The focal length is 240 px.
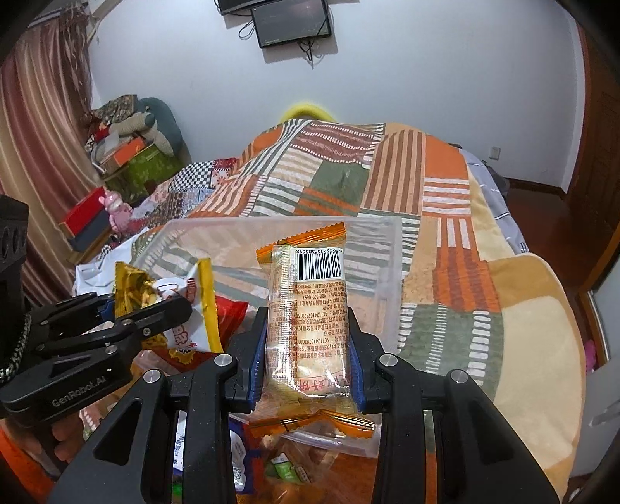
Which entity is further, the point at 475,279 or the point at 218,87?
the point at 218,87

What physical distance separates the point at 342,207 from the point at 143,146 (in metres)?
1.512

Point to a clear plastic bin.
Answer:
[388, 248]

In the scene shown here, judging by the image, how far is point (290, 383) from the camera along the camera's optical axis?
3.29 inches

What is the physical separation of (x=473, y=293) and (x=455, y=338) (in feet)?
0.193

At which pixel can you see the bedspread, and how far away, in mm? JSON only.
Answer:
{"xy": [446, 217], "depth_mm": 388}

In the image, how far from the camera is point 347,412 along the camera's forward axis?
8.7cm

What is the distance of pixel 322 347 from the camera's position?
92 mm

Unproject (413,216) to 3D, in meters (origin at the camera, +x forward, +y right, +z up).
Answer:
(0.418, 0.210, 0.078)

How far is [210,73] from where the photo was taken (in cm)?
109.2

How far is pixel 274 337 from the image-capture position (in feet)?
0.310

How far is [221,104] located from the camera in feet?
4.109

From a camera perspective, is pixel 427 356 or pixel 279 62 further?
pixel 279 62

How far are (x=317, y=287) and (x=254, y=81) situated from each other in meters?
1.503

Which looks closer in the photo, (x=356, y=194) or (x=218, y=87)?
(x=356, y=194)

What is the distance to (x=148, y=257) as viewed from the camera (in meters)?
0.303

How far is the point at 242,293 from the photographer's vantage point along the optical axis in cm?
25.0

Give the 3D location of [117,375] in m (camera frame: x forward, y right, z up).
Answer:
(0.071, -0.080, -0.051)

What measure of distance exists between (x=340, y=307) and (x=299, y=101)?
1.449 m
